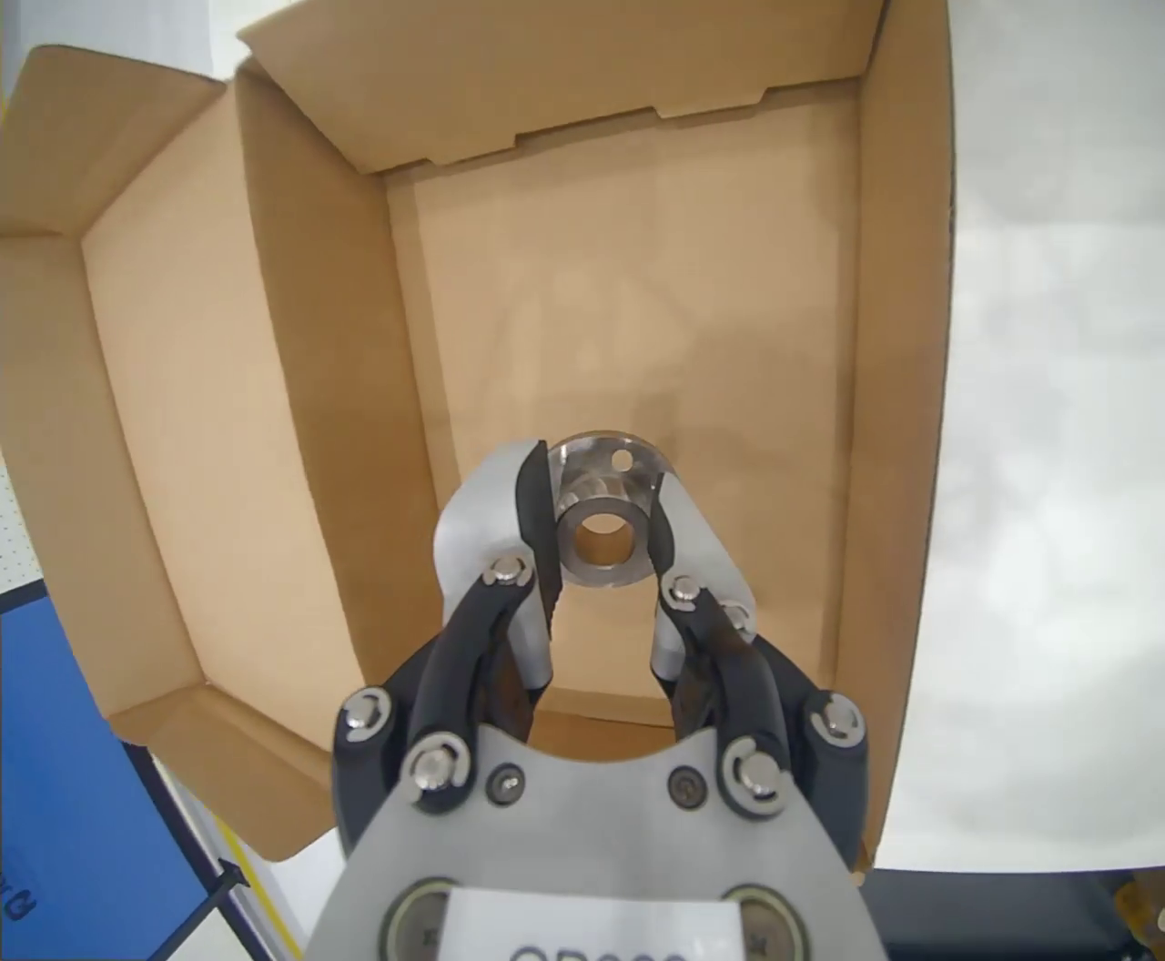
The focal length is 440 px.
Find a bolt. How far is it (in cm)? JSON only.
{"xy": [430, 772], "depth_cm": 5.9}
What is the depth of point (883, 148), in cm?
13.0
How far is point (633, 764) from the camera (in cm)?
6.1
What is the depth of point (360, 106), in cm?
16.6
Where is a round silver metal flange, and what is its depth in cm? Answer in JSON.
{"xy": [604, 471], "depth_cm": 13.5}
